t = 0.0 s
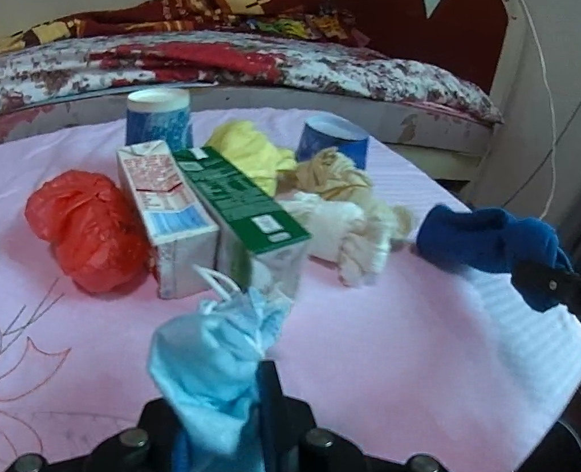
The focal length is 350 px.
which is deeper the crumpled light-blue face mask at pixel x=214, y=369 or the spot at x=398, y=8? spot at x=398, y=8
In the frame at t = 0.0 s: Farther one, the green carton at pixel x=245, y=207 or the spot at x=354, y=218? spot at x=354, y=218
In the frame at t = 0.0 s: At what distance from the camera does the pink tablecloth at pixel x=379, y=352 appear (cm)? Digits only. 19.4
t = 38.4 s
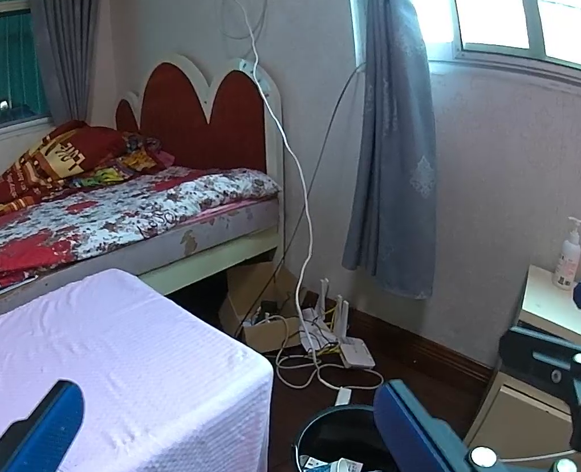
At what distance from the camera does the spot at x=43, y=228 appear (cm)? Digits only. 88.0
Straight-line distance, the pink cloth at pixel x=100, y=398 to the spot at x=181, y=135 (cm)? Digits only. 146.6
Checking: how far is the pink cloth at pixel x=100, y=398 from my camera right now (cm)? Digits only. 39.1
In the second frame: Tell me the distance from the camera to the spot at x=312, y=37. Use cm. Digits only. 111.4
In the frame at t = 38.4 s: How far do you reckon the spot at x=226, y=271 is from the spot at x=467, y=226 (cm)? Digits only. 88.7
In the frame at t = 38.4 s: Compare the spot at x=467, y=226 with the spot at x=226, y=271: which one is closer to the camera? spot at x=467, y=226
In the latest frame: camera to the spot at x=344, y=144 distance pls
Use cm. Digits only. 117.0
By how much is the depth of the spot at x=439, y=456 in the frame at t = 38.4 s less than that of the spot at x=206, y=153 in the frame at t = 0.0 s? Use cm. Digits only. 17.4
